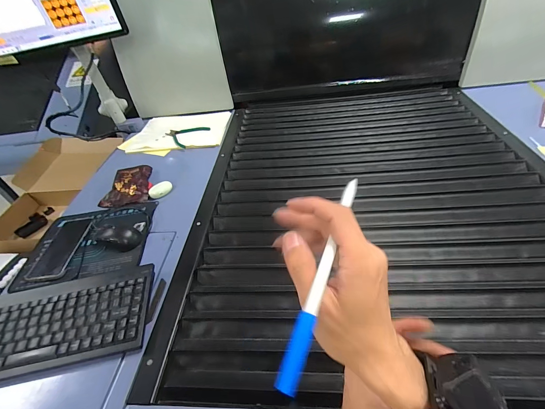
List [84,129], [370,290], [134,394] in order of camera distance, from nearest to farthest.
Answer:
[370,290], [134,394], [84,129]

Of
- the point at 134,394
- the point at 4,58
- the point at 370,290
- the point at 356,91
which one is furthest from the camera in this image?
the point at 356,91

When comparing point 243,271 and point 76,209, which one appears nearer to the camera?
point 243,271

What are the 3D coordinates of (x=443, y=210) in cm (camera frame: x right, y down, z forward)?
(34.5, 1.1, 55.6)

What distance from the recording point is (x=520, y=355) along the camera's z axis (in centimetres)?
36.8

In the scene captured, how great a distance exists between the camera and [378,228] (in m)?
0.536

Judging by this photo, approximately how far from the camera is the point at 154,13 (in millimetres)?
861

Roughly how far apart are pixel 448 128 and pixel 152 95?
38.81 inches

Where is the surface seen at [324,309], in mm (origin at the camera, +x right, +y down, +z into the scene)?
(37, 76, 197)

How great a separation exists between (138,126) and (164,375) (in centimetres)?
88.3

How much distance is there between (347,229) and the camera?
8.06 inches

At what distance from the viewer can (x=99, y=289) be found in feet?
1.571

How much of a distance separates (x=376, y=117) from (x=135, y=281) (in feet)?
2.673

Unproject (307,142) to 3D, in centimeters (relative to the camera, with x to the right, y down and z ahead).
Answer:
(10.8, -19.0, 84.1)

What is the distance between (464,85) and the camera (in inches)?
36.41

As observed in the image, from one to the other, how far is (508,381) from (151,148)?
0.963 m

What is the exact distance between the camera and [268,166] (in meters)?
0.768

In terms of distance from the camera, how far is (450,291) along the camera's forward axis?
0.448 m

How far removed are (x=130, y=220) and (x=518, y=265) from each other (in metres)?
0.756

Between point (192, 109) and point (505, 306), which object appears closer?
point (505, 306)

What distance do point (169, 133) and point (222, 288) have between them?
0.647 m

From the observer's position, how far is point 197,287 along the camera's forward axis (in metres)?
0.496

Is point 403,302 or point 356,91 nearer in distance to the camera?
point 403,302
